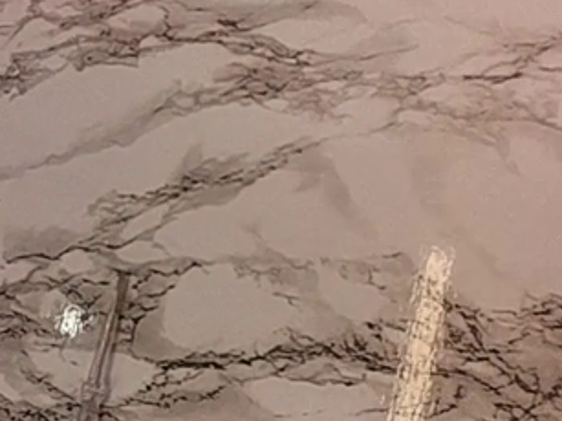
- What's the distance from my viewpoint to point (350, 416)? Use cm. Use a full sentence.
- In this image, the depth of point (350, 416) is roughly 25.4 centimetres.
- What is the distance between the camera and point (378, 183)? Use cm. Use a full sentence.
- The camera is separated from point (378, 183) by 29.7 centimetres.
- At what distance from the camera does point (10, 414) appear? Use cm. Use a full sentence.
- Point (10, 414) appears at a camera distance of 29.6 centimetres.
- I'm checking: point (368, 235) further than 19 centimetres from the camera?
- Yep.
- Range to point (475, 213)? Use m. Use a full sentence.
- Point (475, 213) is at a depth of 0.279 metres.
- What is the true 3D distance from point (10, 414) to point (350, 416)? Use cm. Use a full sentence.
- Point (10, 414) and point (350, 416) are 17.7 centimetres apart.
